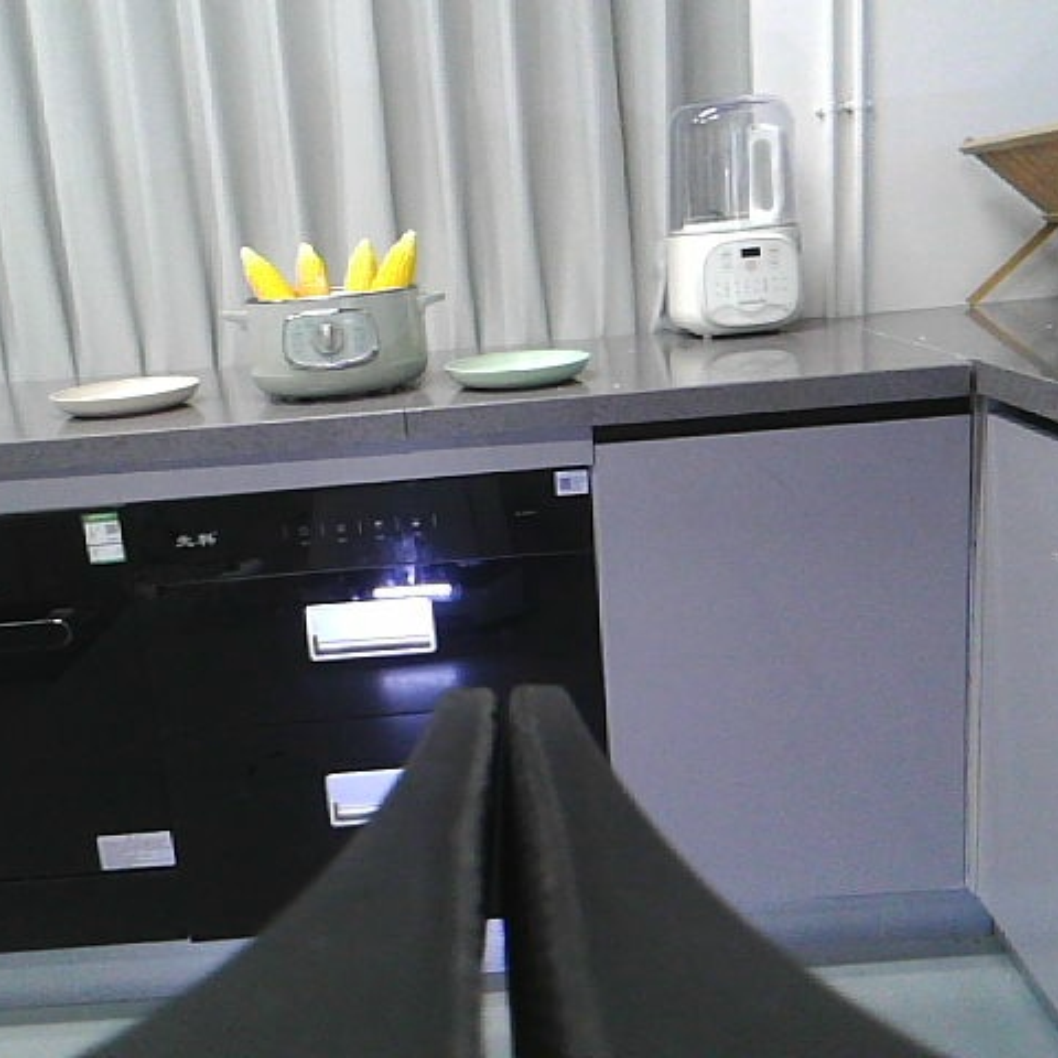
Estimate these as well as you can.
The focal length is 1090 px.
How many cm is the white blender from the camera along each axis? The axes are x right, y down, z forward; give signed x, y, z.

(35.5, -39.4, 171.8)

